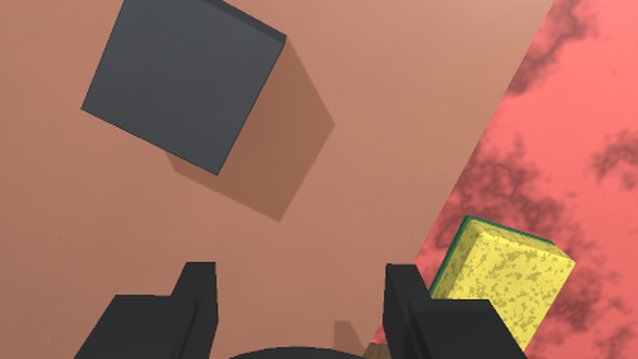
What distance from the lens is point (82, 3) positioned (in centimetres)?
22.5

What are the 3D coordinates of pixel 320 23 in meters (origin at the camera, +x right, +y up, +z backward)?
(0.000, 0.080, -0.236)

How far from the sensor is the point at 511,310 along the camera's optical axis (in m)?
0.274

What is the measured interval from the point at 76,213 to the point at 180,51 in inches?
5.60

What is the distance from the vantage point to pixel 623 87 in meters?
0.258

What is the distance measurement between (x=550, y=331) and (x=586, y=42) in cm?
17.9

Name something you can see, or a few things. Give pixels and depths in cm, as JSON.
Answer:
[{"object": "block", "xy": [183, 69], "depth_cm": 18.0}, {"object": "sponge", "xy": [504, 272], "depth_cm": 26.5}]

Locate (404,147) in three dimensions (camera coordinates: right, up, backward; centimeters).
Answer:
(4.7, 1.8, -26.2)

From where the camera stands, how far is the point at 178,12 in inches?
6.77

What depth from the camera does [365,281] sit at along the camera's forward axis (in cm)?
29.2

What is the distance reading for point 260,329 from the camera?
0.300 meters

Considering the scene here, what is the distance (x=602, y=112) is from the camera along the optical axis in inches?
10.33

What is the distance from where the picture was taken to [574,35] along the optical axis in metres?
0.247
